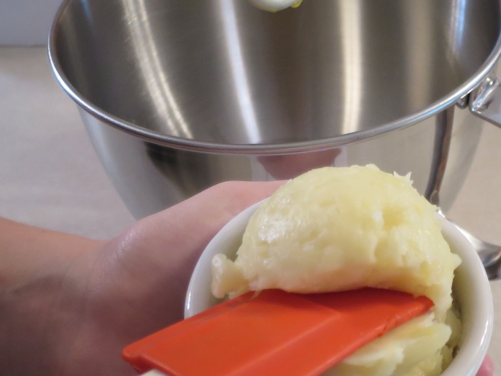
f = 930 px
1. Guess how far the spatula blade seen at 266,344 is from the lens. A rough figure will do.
Around 26 cm
